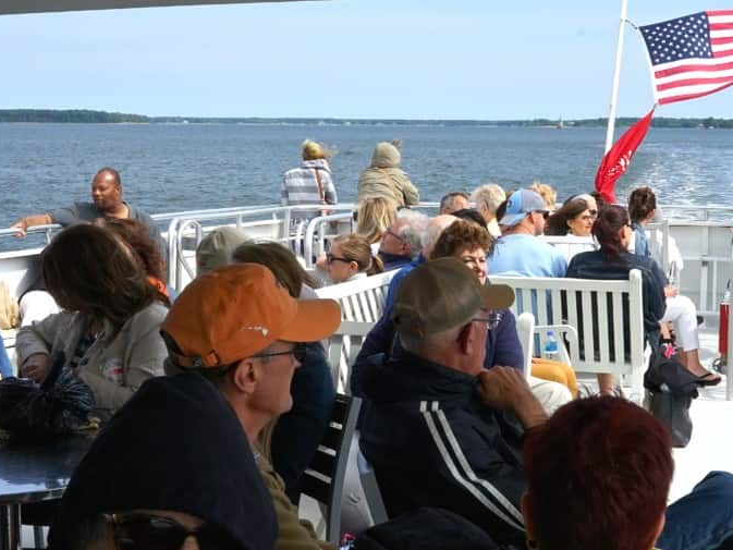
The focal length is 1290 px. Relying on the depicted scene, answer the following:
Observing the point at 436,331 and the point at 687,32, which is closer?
the point at 436,331

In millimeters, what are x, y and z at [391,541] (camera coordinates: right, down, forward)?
(48, 507, 2469)

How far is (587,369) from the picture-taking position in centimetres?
685

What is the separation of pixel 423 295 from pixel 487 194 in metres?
6.35

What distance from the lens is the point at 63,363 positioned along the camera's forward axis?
3.99m

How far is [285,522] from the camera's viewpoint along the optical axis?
219cm

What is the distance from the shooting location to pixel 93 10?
21.2ft

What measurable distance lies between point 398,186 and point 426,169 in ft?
222

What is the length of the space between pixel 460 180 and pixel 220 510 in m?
63.9

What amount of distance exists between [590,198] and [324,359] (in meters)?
5.87

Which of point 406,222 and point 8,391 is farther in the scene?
point 406,222

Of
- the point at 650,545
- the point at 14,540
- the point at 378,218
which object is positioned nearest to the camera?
the point at 650,545

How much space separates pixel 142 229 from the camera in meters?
5.25

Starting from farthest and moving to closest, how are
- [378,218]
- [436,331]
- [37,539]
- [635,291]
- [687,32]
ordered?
[687,32] > [378,218] > [635,291] > [37,539] > [436,331]

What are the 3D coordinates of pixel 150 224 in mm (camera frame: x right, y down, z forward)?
(-1364, -319, 8270)

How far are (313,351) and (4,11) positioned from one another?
11.3 ft

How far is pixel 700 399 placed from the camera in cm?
772

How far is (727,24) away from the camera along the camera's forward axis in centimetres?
1226

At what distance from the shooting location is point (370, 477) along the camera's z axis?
3.39 m

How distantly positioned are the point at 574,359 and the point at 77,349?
11.3 ft

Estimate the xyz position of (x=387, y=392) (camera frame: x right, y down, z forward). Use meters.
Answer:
(0.05, 0.29, 3.15)

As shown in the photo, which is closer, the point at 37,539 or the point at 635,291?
the point at 37,539

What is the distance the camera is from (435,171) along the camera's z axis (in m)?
74.7
